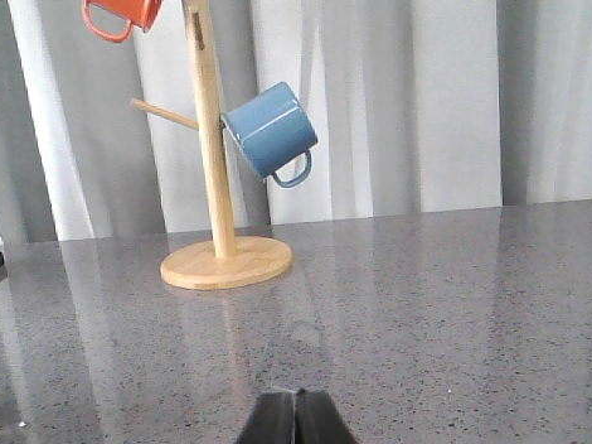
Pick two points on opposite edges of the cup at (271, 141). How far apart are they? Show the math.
True size: about 6.9 cm
Endpoints: (246, 157), (309, 120)
Size in pixels = sqrt((309 - 246)^2 + (157 - 120)^2) = 73 px
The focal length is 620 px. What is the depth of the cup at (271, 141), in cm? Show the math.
Depth = focal length * true size / size in pixels = 620 * 6.9 / 73 = 58.6 cm
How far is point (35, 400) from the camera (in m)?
0.406
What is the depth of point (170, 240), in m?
0.740
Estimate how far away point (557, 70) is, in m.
0.712
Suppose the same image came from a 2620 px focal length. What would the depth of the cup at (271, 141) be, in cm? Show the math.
Depth = focal length * true size / size in pixels = 2620 * 6.9 / 73 = 247.6 cm
